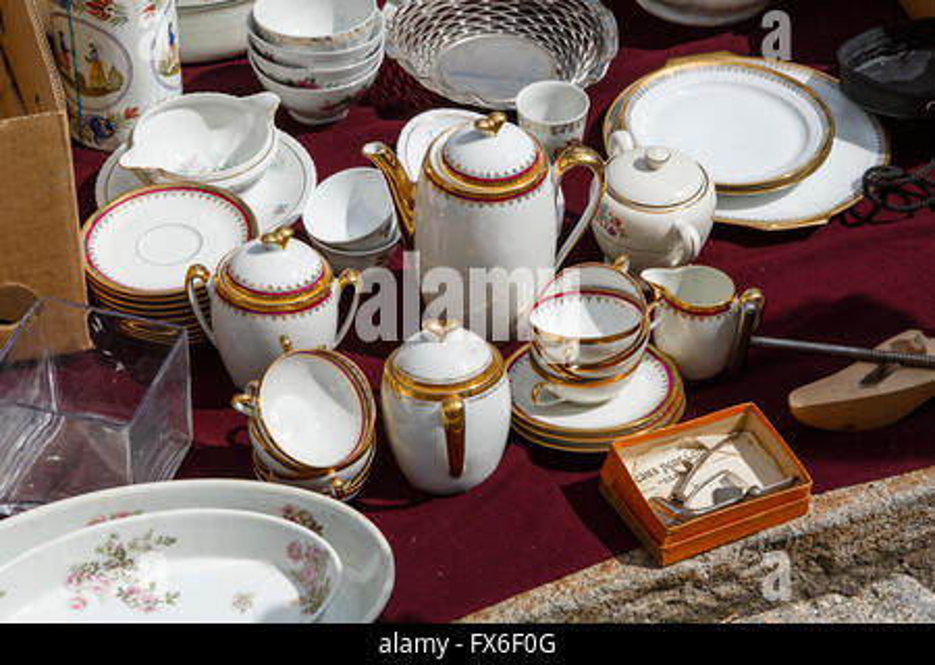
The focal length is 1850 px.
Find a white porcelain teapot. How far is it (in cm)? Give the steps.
Pixel: (489, 208)
Edges: (375, 142), (566, 254)
Span in pixels = sqrt((566 - 375)^2 + (254 - 142)^2) = 221 px
Real span: about 20.3 cm
Depth = focal length * real span / span in pixels = 1850 * 20.3 / 221 = 169.9 cm
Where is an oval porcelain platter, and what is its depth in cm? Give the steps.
Pixel: (817, 185)
Edges: (605, 148), (888, 148)
Span in pixels = 888 - 605 = 283 px
Real span: about 30.6 cm
Depth = focal length * real span / span in pixels = 1850 * 30.6 / 283 = 200.0 cm
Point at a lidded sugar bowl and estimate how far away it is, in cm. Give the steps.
Pixel: (445, 408)
Edges: (443, 323), (449, 493)
Span in pixels = sqrt((449 - 443)^2 + (493 - 323)^2) = 170 px
Real span: about 14.8 cm
Depth = focal length * real span / span in pixels = 1850 * 14.8 / 170 = 161.1 cm
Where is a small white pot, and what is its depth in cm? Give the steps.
Pixel: (271, 302)
Edges: (198, 321), (360, 279)
Span in pixels = sqrt((360 - 198)^2 + (321 - 279)^2) = 167 px
Real span: about 15.2 cm
Depth = focal length * real span / span in pixels = 1850 * 15.2 / 167 = 168.4 cm
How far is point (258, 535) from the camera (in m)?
1.584
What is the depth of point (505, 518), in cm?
166.3
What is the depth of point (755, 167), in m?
2.000
